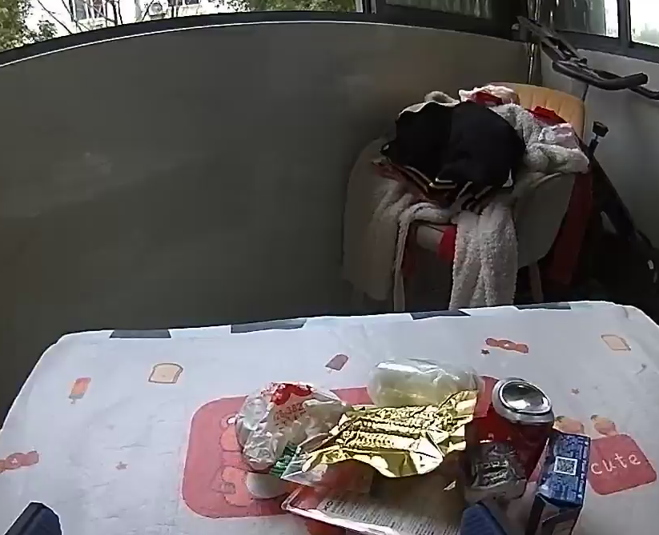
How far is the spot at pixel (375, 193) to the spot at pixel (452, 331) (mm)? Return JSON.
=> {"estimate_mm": 762}
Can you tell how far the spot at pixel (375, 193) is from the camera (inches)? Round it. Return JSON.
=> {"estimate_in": 55}
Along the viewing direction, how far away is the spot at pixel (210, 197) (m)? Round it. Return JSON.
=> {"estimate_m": 1.27}
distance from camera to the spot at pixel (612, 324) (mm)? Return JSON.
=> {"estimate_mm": 700}
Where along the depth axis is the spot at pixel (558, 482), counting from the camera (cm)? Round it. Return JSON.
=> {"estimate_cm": 33}
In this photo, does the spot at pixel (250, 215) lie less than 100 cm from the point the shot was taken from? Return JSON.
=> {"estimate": false}
